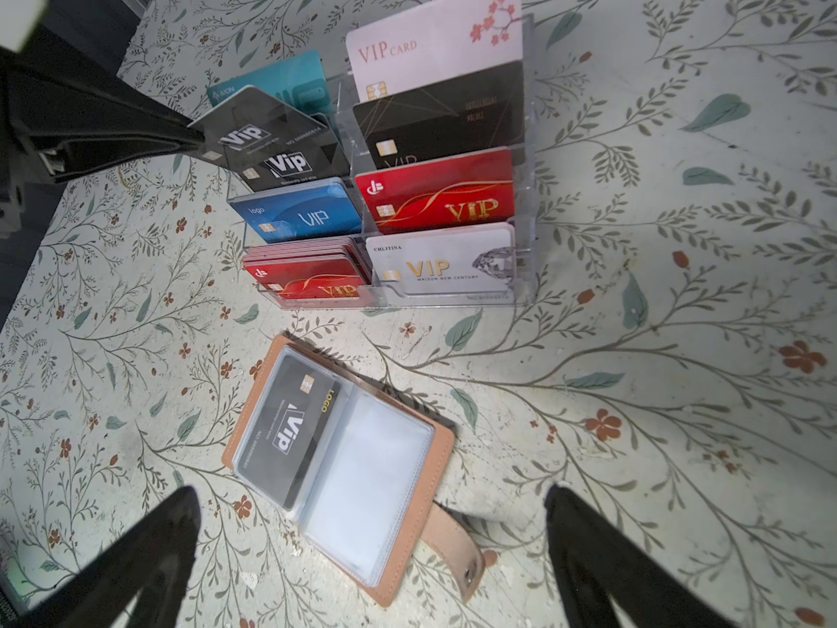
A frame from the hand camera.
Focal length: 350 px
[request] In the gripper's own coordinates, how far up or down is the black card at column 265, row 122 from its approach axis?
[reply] The gripper's vertical error to the black card at column 265, row 122, expressed in its own frame, is 8.5 centimetres up.
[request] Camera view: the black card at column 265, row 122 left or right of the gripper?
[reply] In the photo, the black card at column 265, row 122 is found to the left of the gripper.
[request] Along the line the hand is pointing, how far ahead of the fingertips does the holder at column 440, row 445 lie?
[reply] Along the gripper's pointing direction, the holder at column 440, row 445 lies ahead of the fingertips by 9.5 centimetres.
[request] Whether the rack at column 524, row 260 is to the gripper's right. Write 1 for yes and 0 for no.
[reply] 1
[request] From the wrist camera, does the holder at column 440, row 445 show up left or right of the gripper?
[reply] To bring the tool in line with the holder at column 440, row 445, nudge it right.
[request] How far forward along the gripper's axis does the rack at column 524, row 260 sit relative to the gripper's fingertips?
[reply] The gripper's remaining advance to be level with the rack at column 524, row 260 is 15.1 centimetres.
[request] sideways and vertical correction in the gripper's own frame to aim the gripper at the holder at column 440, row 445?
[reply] The in-plane displacement from the gripper axis to the holder at column 440, row 445 amounts to 4.3 centimetres right and 8.1 centimetres down.
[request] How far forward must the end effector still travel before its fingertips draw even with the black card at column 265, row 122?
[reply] The forward distance from the fingertips along the gripper's pointing direction to the black card at column 265, row 122 is 15.6 centimetres.
